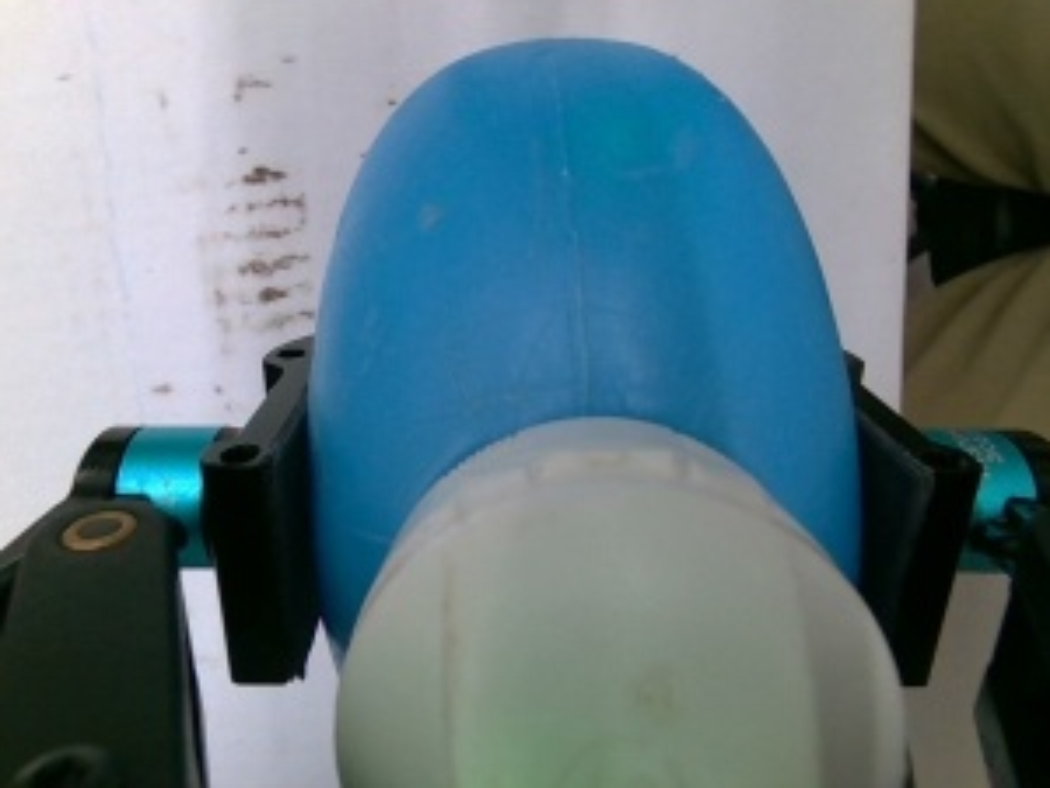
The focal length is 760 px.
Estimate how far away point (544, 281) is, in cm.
8.3
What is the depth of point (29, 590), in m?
0.06
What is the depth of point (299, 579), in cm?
8.5
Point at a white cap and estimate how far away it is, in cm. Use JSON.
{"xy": [617, 639], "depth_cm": 5.7}
